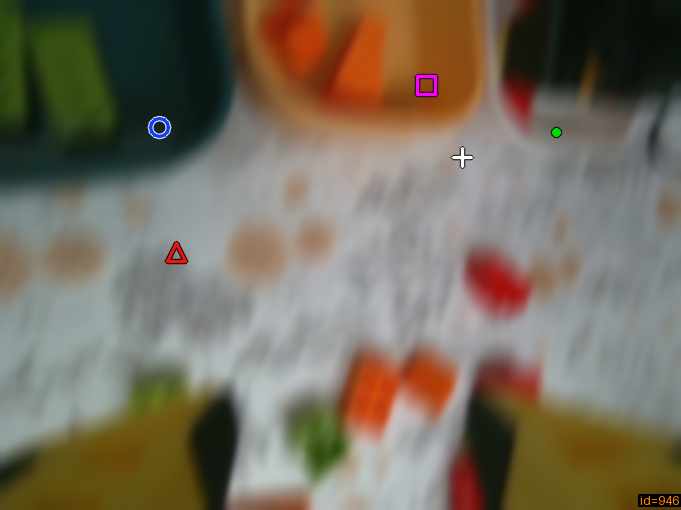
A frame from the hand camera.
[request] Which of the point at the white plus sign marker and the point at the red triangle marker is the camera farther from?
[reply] The point at the white plus sign marker
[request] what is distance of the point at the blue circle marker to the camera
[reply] 0.256 m
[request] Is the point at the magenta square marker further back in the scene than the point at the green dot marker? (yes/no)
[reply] No
